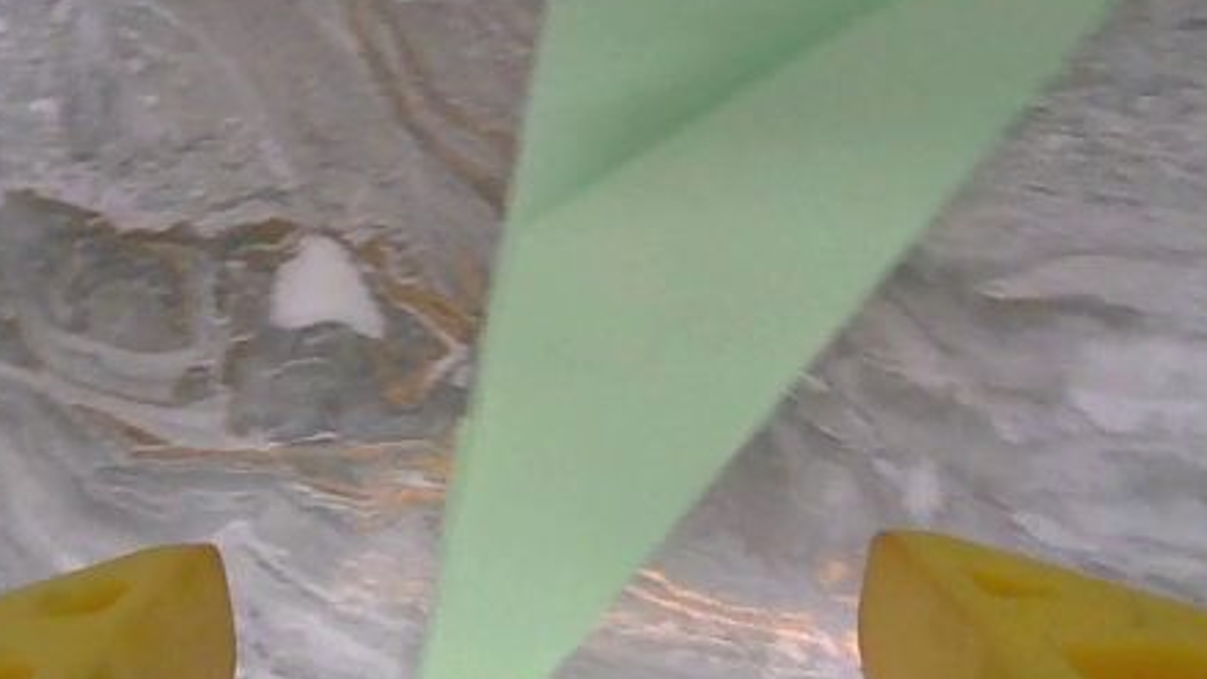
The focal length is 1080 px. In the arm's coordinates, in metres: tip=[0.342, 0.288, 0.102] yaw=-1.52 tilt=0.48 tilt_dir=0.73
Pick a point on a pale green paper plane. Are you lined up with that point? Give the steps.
Pale green paper plane: at (812, 6)
Spot straight below the gripper: (707, 364)
Error right in the image ≈ 0.017 m
Error up in the image ≈ 0.056 m
Image right, in the arm's axes = (cos(yaw), sin(yaw)) = (cos(-1.52), sin(-1.52)) = (0.051, -0.999)
Image up, in the arm's axes = (-sin(yaw), cos(yaw)) = (0.999, 0.051)
Move = error right × image right + error up × image up = 0.017 × (0.051, -0.999) + 0.056 × (0.999, 0.051) = (0.057, -0.014) m
New position = tip + move = (0.342, 0.288) + (0.057, -0.014) = (0.399, 0.274) m
Length of the move = √(0.057² + (-0.014)²) = 0.059 m
Lined up (within 0.02 m)? 0.059 ≥ 0.02, so no
